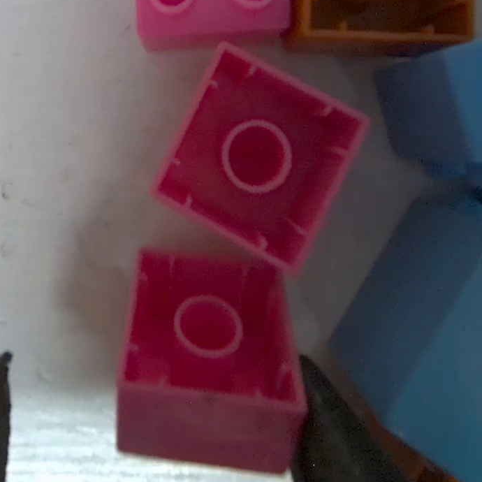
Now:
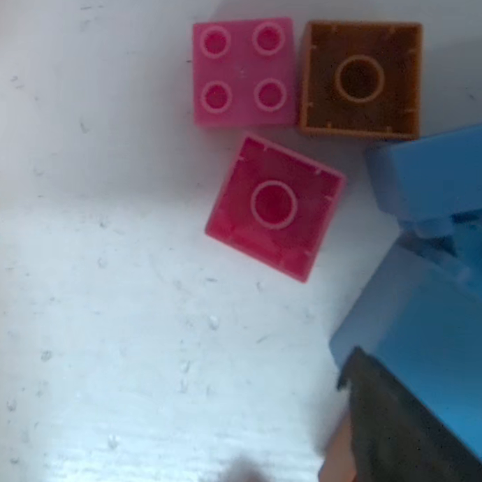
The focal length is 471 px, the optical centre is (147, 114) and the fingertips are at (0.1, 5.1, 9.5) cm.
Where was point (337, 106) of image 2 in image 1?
[348, 1]
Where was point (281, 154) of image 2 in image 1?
[269, 78]
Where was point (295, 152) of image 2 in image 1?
[281, 79]
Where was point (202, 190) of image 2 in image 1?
[151, 137]
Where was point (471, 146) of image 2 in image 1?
out of view
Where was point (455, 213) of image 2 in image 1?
out of view
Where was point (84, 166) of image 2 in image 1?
out of view
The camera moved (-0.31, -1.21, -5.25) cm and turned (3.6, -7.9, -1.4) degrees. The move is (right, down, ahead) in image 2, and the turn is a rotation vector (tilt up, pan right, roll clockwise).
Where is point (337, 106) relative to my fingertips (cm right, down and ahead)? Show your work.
Same point in image 1: (348, 1)
Lens distortion: small
With the camera's turn undone = (348, 1) rotated by (-3.6, 7.9, 1.4) degrees = (429, 31)
Disparity in x = 429 − 337 = 92 px
Pixels from centre = 429 − 147 = 282 px
Depth = (focal length × move right − pixels from centre × move ahead) / disparity = (471 × (-0.31) − 282 × (-5.25)) / 92 = (-146.01 − (-1480.5)) / 92 = 1334.49 / 92 = 14.5 cm
Right of the camera = (x − centre x) × depth / focal length = (337 − 147) × 14.5 / 471 = 5.8 cm
Down from the camera = (y − centre y) × depth / focal length = (106 − 114) × 14.5 / 471 = -0.2 cm
From the fingertips = (right, down, depth) − fingertips = (5.8, -0.2, 14.5) − (0.1, 5.1, 9.5) = (5.7, -5.3, 5.0) cm
If I closed now, would that point be between the fingertips? no
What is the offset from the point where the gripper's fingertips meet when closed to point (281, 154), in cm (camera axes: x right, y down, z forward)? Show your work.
Same point in image 1: (269, 78)
Lens distortion: small
With the camera's turn undone = (269, 78) rotated by (-3.6, 7.9, 1.4) degrees = (341, 111)
Disparity in x = 341 − 281 = 60 px
Pixels from centre = 341 − 147 = 194 px
Depth = (focal length × move right − pixels from centre × move ahead) / disparity = (471 × (-0.31) − 194 × (-5.25)) / 60 = (-146.01 − (-1018.5)) / 60 = 872.49 / 60 = 14.5 cm
Right of the camera = (x − centre x) × depth / focal length = (281 − 147) × 14.5 / 471 = 4.1 cm
Down from the camera = (y − centre y) × depth / focal length = (154 − 114) × 14.5 / 471 = 1.2 cm
From the fingertips = (right, down, depth) − fingertips = (4.1, 1.2, 14.5) − (0.1, 5.1, 9.5) = (4.0, -3.9, 5.0) cm
If I closed now, would that point be between the fingertips? no
